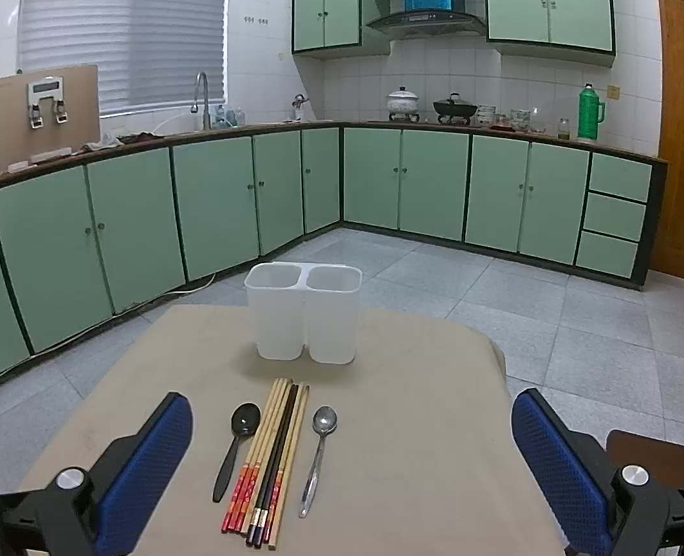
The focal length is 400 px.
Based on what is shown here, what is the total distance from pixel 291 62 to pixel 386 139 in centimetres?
107.6

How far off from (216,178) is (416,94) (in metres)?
1.705

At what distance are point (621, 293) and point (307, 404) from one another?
207.9cm

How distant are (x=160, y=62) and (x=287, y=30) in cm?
115.6

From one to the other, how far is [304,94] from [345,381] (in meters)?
2.939

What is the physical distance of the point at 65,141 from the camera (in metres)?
1.322

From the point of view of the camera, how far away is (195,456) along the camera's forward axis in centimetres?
37.3

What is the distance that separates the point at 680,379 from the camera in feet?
3.588

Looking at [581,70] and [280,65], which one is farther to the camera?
[280,65]

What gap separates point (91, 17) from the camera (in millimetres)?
1416

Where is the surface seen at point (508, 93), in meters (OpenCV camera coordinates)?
(1.133, -1.268, 2.325)

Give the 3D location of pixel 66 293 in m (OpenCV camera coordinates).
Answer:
(-1.116, 0.059, 1.318)

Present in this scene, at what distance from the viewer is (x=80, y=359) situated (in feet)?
4.315

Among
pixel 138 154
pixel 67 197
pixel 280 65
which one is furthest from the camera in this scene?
pixel 280 65

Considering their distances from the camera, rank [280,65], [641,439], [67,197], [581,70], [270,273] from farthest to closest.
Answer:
[280,65], [581,70], [67,197], [641,439], [270,273]

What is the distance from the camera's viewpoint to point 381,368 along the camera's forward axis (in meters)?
0.521

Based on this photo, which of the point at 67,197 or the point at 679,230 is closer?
the point at 67,197

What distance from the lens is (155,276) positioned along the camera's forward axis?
66.15 inches

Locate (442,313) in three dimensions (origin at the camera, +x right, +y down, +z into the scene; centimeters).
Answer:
(43.3, 15.4, 166.6)

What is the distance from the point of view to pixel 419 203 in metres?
2.482

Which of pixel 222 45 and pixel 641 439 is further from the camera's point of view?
pixel 222 45

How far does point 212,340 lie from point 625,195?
2118 mm

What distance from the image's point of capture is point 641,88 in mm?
1771
